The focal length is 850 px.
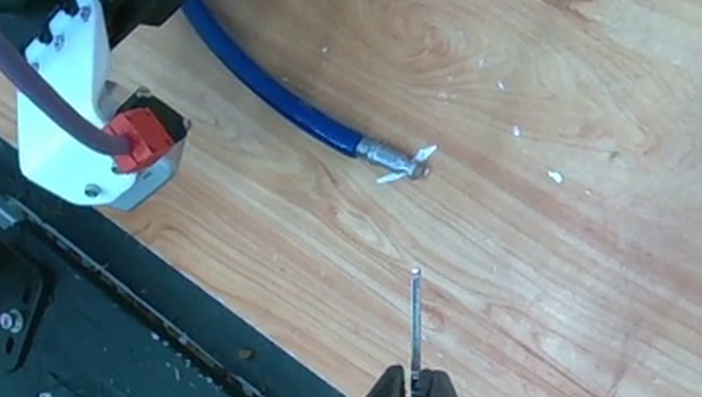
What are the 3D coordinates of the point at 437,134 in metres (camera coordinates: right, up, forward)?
(0.039, 0.028, 0.377)

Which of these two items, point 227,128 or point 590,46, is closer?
point 590,46

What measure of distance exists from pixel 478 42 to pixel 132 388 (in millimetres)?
271

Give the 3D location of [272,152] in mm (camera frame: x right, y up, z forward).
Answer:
(-38, 22, 431)

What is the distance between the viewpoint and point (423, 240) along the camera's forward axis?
378mm

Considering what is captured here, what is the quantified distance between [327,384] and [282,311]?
0.139 ft

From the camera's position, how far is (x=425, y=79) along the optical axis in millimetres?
382

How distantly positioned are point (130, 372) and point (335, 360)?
14.1 cm

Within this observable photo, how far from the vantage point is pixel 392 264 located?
0.387m

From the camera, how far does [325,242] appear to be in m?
0.409

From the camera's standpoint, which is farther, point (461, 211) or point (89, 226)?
point (89, 226)

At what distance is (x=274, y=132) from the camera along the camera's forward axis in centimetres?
43.1

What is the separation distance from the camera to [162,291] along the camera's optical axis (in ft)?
1.569

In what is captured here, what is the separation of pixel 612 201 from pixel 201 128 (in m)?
0.225

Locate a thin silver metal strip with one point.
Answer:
[413,323]

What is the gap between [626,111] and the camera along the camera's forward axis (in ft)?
1.078

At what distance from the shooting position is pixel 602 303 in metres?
0.329

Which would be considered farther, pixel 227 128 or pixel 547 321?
pixel 227 128
